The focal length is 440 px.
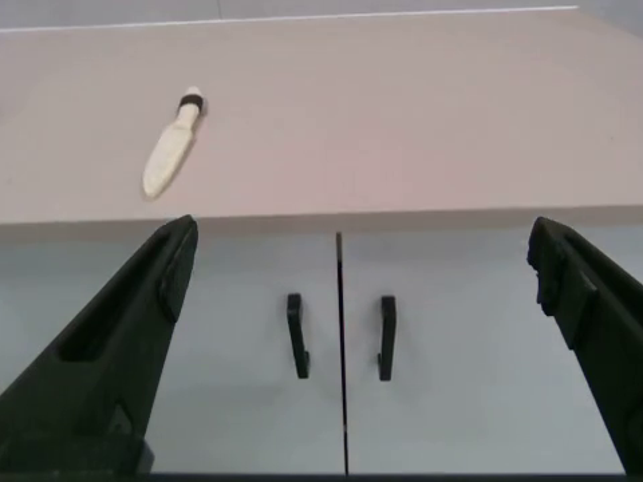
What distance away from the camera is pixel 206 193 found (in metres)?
0.367

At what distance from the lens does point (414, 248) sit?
342mm

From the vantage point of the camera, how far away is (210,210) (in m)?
0.348

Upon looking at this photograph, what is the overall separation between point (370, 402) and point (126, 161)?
35.5cm

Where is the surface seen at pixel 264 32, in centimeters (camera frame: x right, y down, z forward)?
(-8.6, -31.7, 66.5)

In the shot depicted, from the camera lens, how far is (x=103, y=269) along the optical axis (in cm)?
36.8

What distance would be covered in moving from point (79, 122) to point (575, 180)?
1.596 ft

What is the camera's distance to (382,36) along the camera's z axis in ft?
2.074

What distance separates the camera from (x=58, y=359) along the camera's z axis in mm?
74

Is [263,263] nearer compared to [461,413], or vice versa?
[263,263]

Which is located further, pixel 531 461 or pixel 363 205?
pixel 531 461

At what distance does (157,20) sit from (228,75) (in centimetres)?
29.4

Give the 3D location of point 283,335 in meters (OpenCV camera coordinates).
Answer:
(-0.037, 0.092, 0.424)

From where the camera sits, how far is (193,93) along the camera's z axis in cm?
50.2

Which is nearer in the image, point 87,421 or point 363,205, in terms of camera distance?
point 87,421

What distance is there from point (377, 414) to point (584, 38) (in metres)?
0.606

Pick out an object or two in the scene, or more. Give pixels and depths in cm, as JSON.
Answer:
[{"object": "knife", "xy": [174, 142], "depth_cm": 41.3}]

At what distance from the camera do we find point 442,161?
0.385 m
